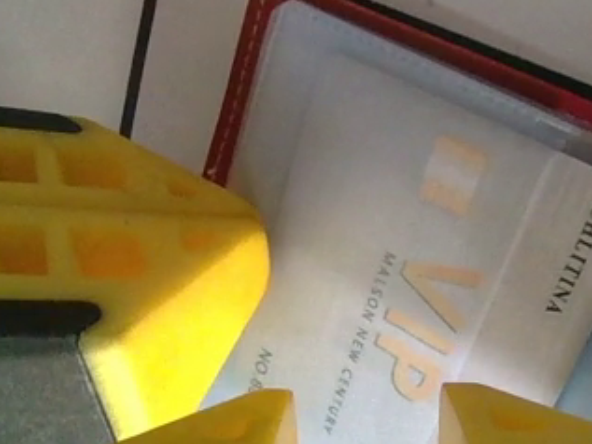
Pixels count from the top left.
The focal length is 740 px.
[request] what is distance between the card seen at (443, 258) and pixel (0, 69)
I need it in centimetres. Return JSON.
[reply] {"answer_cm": 13.5}
[request] How far are pixel (393, 394) and pixel (316, 40) from each other (centimetres)? Return JSON.
[reply] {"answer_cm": 6.0}
[request] Depth ordering question: pixel (385, 187) in front of pixel (223, 17) relative to the camera? Return JSON.
[reply] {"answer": true}
[request] How far does the camera sit from the card seen at (443, 258) (centimetres)? Return JSON.
[reply] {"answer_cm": 11.2}
[request] What's the z-distance of pixel (316, 40) from the camera (centimetres)? Return JSON.
[reply] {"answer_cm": 12.0}
[request] Which is closer to the camera if you compare pixel (0, 69) and pixel (393, 394)? Return JSON.
[reply] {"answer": "pixel (393, 394)"}
